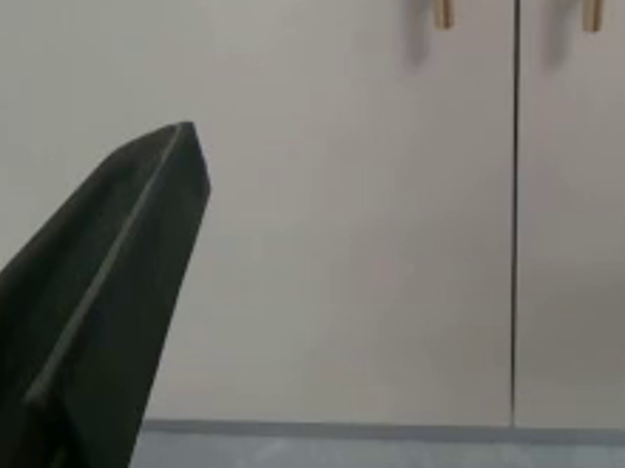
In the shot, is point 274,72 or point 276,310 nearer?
point 274,72

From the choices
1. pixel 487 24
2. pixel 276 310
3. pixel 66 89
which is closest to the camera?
pixel 487 24

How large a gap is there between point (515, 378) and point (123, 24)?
0.42 metres

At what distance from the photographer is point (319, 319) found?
28.66 inches

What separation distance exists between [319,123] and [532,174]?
140 millimetres

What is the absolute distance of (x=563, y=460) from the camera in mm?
875

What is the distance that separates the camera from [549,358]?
73.3 centimetres

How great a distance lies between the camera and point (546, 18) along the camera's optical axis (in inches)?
19.67

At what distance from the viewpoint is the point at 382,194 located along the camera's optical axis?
24.41 inches

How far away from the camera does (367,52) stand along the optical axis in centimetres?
53.5

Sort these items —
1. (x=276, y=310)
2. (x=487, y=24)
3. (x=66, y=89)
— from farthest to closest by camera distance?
(x=276, y=310)
(x=66, y=89)
(x=487, y=24)

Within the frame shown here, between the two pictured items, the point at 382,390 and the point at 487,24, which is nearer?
the point at 487,24

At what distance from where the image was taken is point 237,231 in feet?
2.18

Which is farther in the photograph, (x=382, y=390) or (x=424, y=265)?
(x=382, y=390)

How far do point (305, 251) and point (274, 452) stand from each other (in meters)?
0.33

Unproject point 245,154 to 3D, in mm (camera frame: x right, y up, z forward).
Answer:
(-41, 51, 610)

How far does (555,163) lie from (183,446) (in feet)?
1.72

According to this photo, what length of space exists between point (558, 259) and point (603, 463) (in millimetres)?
318

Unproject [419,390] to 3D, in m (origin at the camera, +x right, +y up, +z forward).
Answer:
(0.090, -0.131, 0.784)

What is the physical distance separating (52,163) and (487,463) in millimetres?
496

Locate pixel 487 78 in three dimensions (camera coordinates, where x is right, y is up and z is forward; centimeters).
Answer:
(10.2, 9.2, 53.6)

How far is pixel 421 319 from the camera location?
714 millimetres

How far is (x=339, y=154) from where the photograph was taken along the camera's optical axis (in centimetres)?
59.9
